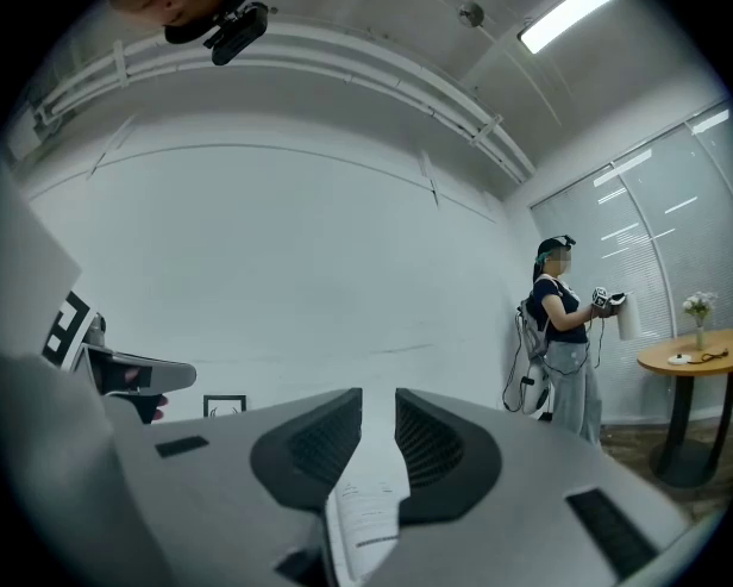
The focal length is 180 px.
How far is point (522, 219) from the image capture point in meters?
1.618

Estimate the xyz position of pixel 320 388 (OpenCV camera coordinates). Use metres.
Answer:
(-0.170, 0.348, 0.603)

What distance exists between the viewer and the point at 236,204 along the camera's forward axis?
65.9 centimetres

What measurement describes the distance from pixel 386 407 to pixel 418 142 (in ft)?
7.193

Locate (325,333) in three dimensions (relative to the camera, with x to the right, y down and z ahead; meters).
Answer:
(-0.157, 0.154, 0.667)

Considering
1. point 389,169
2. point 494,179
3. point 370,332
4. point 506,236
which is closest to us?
point 370,332

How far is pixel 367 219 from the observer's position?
891 millimetres

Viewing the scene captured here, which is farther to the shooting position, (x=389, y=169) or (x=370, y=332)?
(x=389, y=169)

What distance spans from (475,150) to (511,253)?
5.368 feet

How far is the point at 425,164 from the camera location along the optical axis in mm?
1301

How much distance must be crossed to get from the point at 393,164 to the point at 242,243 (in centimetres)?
111.0

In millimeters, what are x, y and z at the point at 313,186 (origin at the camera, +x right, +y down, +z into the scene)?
(-273, -547, 829)

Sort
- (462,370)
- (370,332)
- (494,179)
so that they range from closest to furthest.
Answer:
(370,332), (462,370), (494,179)

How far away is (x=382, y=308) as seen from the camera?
786mm

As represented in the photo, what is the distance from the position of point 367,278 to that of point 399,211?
1.646 feet

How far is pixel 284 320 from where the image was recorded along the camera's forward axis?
0.626m

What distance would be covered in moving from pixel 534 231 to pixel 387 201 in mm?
1839

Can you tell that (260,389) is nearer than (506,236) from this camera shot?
Yes

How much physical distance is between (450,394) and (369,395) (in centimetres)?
45.9

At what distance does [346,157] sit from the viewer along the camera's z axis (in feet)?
3.204

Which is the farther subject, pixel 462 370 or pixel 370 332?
pixel 462 370

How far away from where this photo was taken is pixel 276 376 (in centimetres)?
56.2

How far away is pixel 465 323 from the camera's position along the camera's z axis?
3.169ft
